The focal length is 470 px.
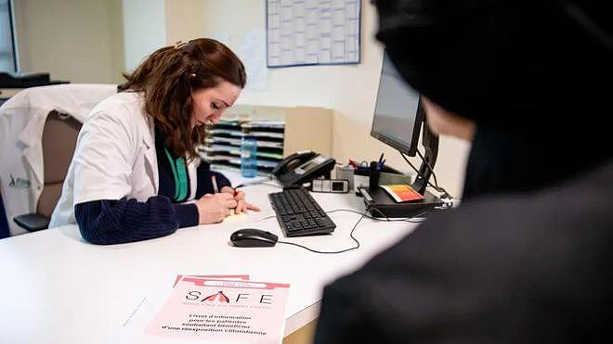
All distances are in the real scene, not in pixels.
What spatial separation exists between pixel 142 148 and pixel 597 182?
4.15 feet

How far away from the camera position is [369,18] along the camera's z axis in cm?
215

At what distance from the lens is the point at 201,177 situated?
1.72m

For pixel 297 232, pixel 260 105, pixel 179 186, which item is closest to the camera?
pixel 297 232

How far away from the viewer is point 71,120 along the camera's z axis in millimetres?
1765

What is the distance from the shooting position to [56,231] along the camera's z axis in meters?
1.26

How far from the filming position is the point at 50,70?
315cm

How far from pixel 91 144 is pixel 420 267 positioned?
114cm

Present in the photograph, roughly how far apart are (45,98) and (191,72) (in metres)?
0.68

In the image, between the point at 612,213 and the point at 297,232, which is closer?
the point at 612,213

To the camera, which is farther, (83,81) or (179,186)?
(83,81)

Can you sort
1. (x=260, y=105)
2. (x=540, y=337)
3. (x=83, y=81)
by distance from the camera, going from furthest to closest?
(x=83, y=81) → (x=260, y=105) → (x=540, y=337)

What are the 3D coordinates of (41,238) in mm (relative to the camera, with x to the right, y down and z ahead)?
(-675, 170, 1198)

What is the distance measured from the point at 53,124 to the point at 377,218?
123 centimetres

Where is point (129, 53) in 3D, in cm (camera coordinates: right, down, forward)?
(-116, -78, 309)

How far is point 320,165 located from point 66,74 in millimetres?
2269

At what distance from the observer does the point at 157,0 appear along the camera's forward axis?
277 centimetres

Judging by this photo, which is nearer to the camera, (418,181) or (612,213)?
(612,213)

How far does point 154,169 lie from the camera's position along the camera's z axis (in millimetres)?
1406

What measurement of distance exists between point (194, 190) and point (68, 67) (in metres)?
2.15

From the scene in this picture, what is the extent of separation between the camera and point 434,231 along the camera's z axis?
0.27 meters

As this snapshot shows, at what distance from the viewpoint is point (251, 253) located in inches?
43.8

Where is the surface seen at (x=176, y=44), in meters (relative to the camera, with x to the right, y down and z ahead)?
(-0.40, -0.39, 1.46)
